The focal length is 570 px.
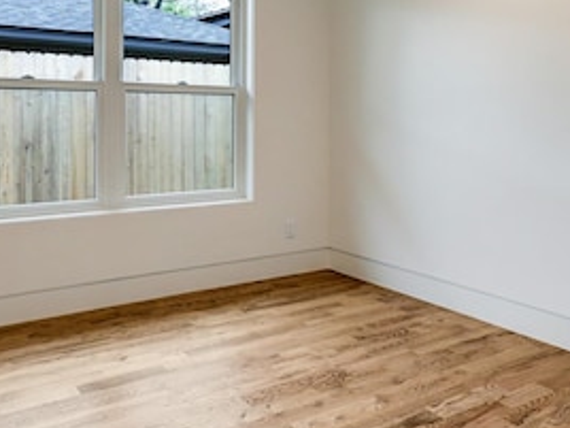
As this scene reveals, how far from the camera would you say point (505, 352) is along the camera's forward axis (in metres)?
2.96

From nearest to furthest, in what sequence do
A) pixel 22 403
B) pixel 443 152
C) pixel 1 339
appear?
pixel 22 403
pixel 1 339
pixel 443 152

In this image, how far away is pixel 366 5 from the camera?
3754 millimetres

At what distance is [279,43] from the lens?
151 inches

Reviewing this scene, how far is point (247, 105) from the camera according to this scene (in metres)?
3.82

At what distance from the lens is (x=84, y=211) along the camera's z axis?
325cm

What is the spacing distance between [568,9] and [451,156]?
3.24 feet

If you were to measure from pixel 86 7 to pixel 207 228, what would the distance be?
5.09 feet

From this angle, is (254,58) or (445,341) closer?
(445,341)

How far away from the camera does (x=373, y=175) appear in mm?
3884

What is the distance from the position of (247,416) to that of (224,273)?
1.58 metres

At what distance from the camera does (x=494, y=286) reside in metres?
3.30

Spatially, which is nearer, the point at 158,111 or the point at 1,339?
the point at 1,339

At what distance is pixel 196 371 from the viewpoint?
2.60 meters

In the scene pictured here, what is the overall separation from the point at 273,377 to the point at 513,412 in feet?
3.07

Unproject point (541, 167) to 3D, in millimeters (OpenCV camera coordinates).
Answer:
(1268, -258, 3004)

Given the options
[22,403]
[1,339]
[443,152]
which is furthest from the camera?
[443,152]

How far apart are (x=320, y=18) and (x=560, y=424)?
2820 millimetres

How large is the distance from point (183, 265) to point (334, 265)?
3.96 ft

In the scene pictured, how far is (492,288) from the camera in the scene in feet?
10.9

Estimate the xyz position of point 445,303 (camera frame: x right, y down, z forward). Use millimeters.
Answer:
(909, 488, 3549)

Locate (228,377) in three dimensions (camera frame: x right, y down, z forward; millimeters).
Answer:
(-257, 679, 2560)

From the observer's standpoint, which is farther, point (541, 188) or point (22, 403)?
point (541, 188)
